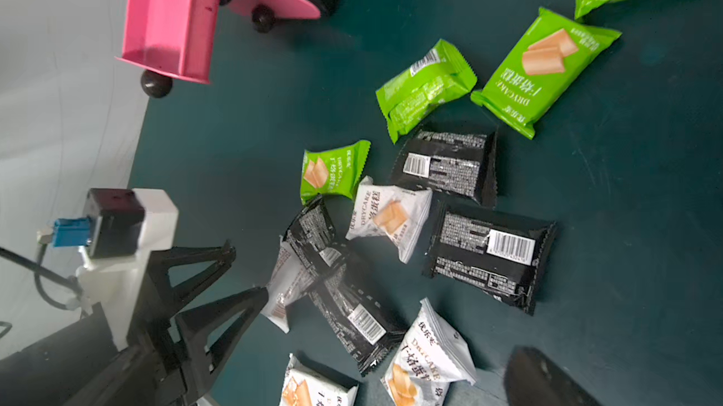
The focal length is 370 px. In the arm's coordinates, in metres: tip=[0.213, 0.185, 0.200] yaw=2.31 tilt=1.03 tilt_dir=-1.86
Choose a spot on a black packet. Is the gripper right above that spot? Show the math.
Black packet: pixel (487, 248)
Where the gripper would land: (528, 342)
Error right in the picture ≈ -0.012 m
Error up in the picture ≈ 0.054 m
Picture right, in the arm's axes = (cos(yaw), sin(yaw)) = (cos(2.31), sin(2.31)) = (-0.674, 0.739)
Picture up, in the arm's axes = (-sin(yaw), cos(yaw)) = (-0.739, -0.674)
Move = error right × picture right + error up × picture up = -0.012 × (-0.674, 0.739) + 0.054 × (-0.739, -0.674) = (-0.032, -0.045) m
New position = tip + move = (0.213, 0.185) + (-0.032, -0.045) = (0.181, 0.140) m
Length of the move = √((-0.032)² + (-0.045)²) = 0.055 m
Lined up (within 0.02 m)? 0.055 ≥ 0.02, so no
